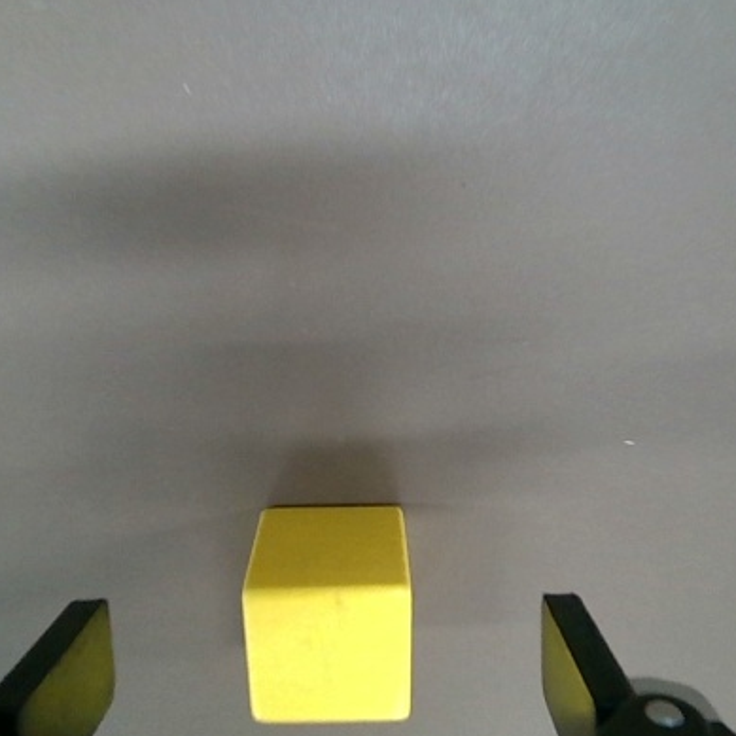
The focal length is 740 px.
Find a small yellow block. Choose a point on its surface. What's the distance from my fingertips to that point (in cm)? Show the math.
Where the fingertips would meet: at (327, 610), depth ≈ 16.4 cm
Small yellow block: at (326, 612), depth ≈ 21.0 cm
Forward = object depth - fingertip depth = 21.0 - 16.4 = 4.6 cm
Right of the fingertips ≈ -0.3 cm
Down from the fingertips ≈ 1.7 cm
Total distance = sqrt(forward^2 + right^2 + down^2) = sqrt(4.6^2 + (-0.3)^2 + 1.7^2) = 4.9 cm
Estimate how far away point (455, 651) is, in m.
0.27
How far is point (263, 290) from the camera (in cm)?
23.1
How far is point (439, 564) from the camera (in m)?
0.26
